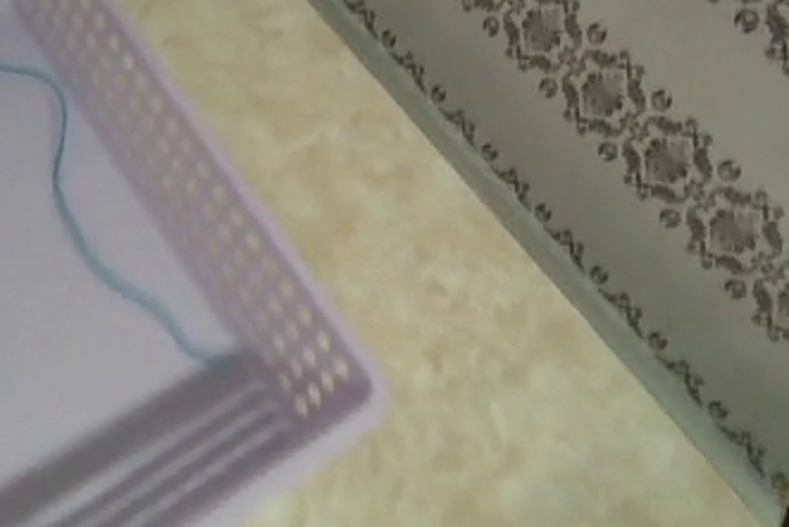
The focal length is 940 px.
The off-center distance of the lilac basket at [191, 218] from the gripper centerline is 6 centimetres to the left.
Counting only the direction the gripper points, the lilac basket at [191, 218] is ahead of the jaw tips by 35 centimetres.
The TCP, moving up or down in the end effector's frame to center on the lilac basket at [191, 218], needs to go 17 centimetres down.
